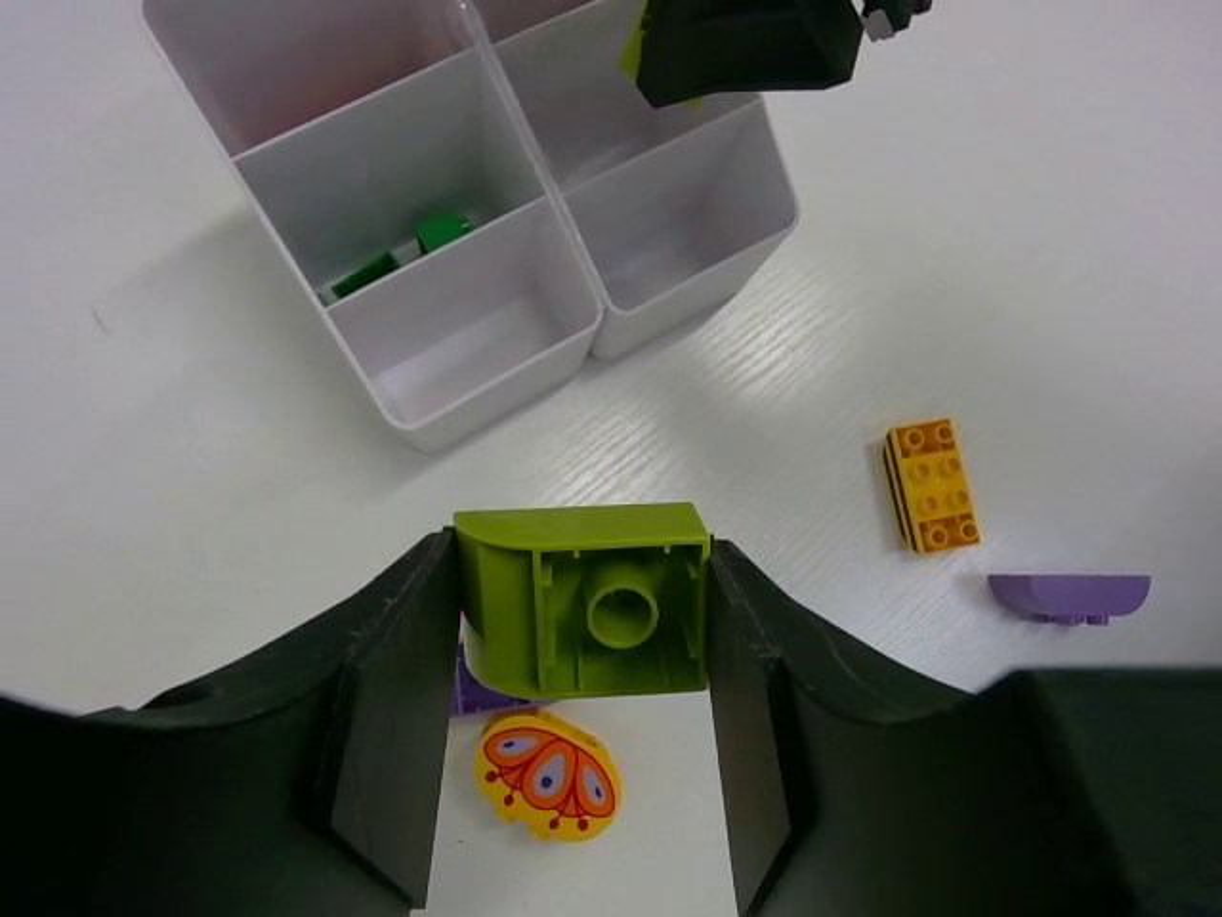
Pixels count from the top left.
Operator: In an unaltered print of this photo, which half, right or left, should you tell a friend to check for the yellow lego at column 927, row 476?
Robot: Right.
Operator: If the gripper traveled in a straight line from the camera to each object, which trip would be longer, the lime green lego at column 583, row 597 or the yellow lego at column 927, row 476?
Robot: The yellow lego.
Operator: In a depth map where nearer surfaces are rendered brighter, which of the yellow lego at column 927, row 476 or the lime green lego at column 583, row 597 would appear darker?
Robot: The yellow lego.
Operator: If this photo were mirrored left-to-right, would the purple lego at column 1051, row 600 then appear to the left of the lime green lego at column 583, row 597?
Robot: Yes.
Operator: Which way would a fan aimed from the lime green lego at column 583, row 597 at the yellow lego at column 927, row 476 push the air, left or right as seen by the camera?
Robot: Right.
